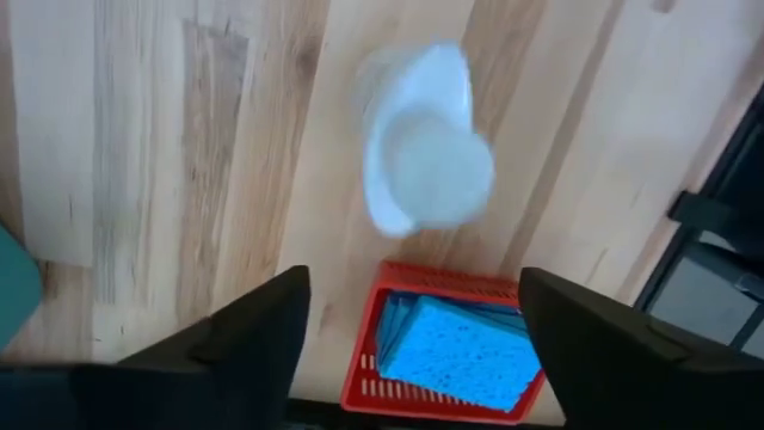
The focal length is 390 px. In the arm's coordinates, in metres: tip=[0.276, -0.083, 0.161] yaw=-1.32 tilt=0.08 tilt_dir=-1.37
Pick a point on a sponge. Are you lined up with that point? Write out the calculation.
Sponge: at (462, 354)
Where the gripper would land: (380, 159)
Offset right in the picture ≈ 0.051 m
Offset up in the picture ≈ -0.123 m
Picture right, in the arm's axes = (cos(yaw), sin(yaw)) = (cos(-1.32), sin(-1.32)) = (0.248, -0.969)
Picture up, in the arm's axes = (-sin(yaw), cos(yaw)) = (0.969, 0.248)
Move = offset right × picture right + offset up × picture up = 0.051 × (0.248, -0.969) + (-0.123) × (0.969, 0.248) = (-0.107, -0.080) m
New position = tip + move = (0.276, -0.083) + (-0.107, -0.080) = (0.169, -0.163) m
Length of the move = √((-0.107)² + (-0.080)²) = 0.134 m
Lined up (within 0.02 m)? 0.134 ≥ 0.02, so no
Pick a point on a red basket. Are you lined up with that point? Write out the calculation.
Red basket: at (375, 394)
Where the gripper would land: (380, 159)
Offset right in the picture ≈ -0.008 m
Offset up in the picture ≈ -0.177 m
Picture right, in the arm's axes = (cos(yaw), sin(yaw)) = (cos(-1.32), sin(-1.32)) = (0.248, -0.969)
Picture up, in the arm's axes = (-sin(yaw), cos(yaw)) = (0.969, 0.248)
Move = offset right × picture right + offset up × picture up = -0.008 × (0.248, -0.969) + (-0.177) × (0.969, 0.248) = (-0.173, -0.036) m
New position = tip + move = (0.276, -0.083) + (-0.173, -0.036) = (0.103, -0.119) m
Length of the move = √((-0.173)² + (-0.036)²) = 0.177 m
Lined up (within 0.02 m)? 0.177 ≥ 0.02, so no
